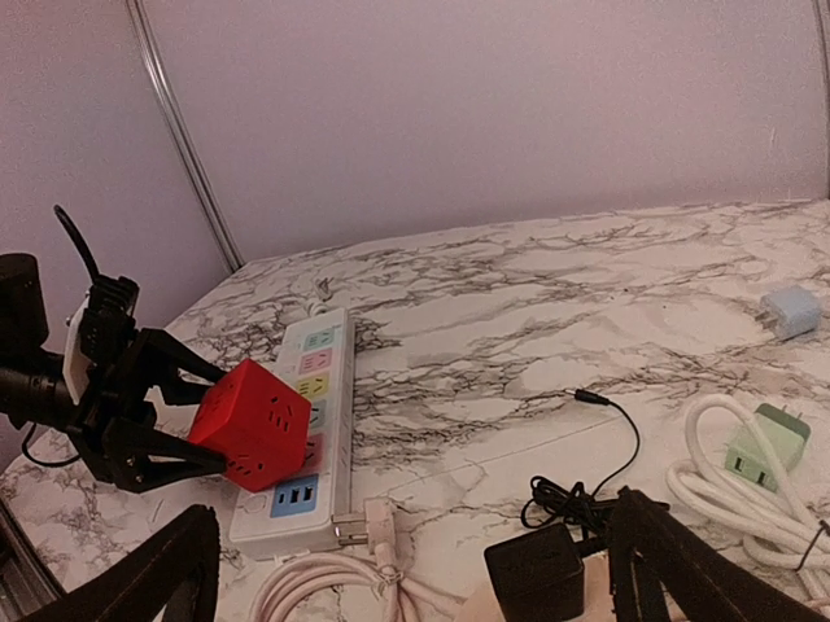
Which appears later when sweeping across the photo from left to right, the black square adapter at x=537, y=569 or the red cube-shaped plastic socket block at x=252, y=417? the black square adapter
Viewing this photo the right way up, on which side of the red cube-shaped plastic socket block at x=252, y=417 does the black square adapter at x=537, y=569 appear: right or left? right
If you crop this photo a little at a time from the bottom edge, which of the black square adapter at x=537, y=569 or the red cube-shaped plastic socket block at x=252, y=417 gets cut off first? the black square adapter
